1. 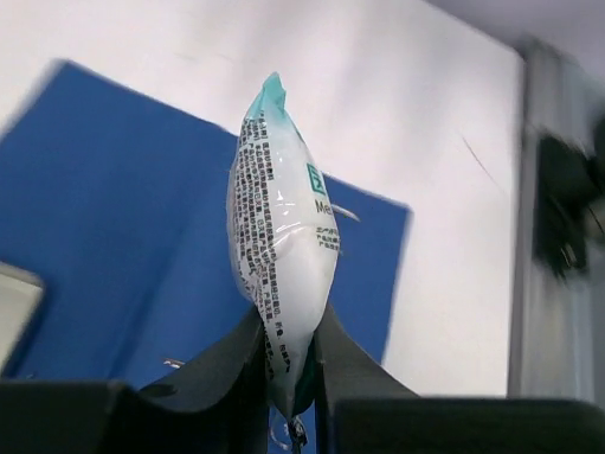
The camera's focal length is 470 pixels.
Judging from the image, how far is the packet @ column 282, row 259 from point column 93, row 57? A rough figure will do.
~41 cm
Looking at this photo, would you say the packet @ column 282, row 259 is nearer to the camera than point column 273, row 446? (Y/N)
Y
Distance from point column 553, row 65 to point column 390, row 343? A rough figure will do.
~54 cm
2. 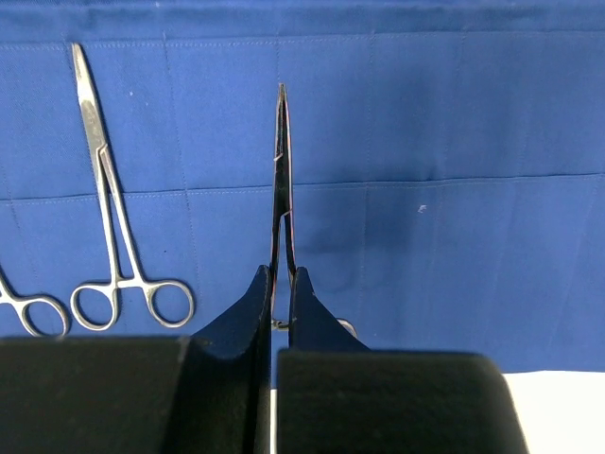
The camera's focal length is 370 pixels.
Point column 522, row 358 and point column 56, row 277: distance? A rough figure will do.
~28 cm
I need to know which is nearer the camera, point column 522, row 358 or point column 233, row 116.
point column 233, row 116
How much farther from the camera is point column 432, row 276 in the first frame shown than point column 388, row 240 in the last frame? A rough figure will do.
26 cm
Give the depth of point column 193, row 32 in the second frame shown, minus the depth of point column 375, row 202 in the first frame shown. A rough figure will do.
-32 cm
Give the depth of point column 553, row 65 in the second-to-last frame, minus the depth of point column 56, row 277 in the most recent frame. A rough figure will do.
51 cm
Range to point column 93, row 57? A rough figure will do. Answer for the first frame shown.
~44 cm
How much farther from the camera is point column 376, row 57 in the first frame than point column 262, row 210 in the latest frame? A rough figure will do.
39 cm
